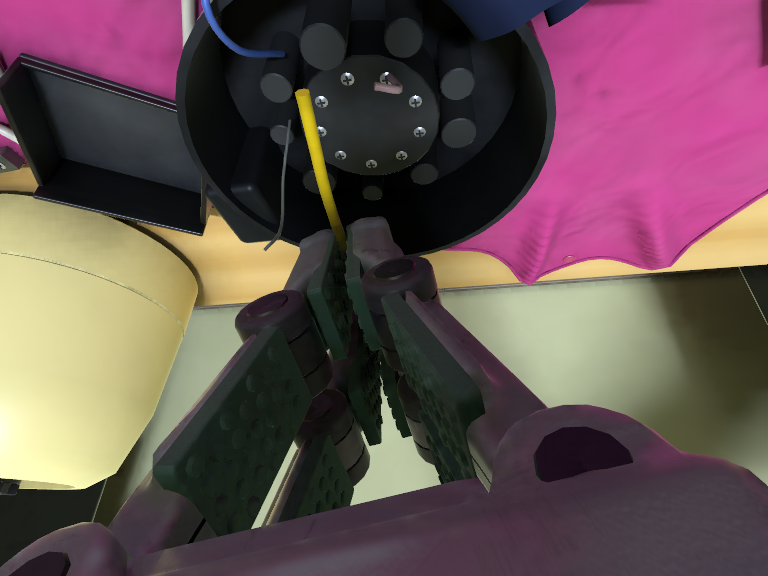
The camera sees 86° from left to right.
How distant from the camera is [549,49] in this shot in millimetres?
176

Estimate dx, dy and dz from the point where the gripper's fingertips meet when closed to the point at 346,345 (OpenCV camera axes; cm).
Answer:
(-0.3, 0.6, -2.7)

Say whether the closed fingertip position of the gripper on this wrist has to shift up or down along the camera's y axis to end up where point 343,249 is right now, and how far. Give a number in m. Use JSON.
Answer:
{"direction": "up", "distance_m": 0.020}

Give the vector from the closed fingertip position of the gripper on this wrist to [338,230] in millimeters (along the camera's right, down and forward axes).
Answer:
(-7, -25, -11)

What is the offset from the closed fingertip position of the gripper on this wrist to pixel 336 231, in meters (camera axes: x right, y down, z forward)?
(-0.008, -0.025, -0.011)

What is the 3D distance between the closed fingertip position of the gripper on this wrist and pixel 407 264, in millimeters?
46

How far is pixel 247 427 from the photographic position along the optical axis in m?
0.068

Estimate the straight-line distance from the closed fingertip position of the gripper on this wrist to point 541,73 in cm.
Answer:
9.6

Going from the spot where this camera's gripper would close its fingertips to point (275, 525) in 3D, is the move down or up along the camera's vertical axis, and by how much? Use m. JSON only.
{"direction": "down", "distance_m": 0.017}

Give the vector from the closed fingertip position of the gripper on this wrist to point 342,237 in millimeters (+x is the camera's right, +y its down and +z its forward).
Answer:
(-6, -23, -8)

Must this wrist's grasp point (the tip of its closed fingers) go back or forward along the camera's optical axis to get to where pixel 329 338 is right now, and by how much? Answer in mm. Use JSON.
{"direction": "back", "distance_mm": 31}

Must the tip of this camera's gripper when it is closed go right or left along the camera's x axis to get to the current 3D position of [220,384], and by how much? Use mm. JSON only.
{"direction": "left", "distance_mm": 21}

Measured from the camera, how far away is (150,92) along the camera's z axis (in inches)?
7.77

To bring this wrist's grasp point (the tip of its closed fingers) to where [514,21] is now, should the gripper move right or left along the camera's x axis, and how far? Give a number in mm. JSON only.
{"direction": "right", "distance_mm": 39}

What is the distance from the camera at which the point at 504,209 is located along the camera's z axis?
188 millimetres

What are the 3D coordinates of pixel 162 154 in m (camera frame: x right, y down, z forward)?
(-0.123, -0.074, 0.227)

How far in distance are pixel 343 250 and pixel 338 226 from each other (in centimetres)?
1.1

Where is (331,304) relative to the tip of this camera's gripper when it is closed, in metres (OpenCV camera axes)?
(-0.007, -0.004, -0.032)
